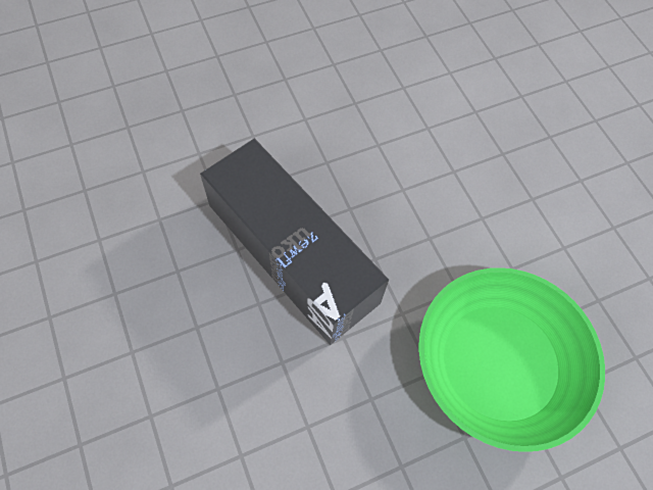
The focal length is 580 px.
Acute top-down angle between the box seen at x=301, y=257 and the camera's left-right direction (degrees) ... 50
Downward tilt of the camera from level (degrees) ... 65
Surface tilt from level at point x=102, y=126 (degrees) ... 0
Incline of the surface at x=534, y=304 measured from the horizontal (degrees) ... 48
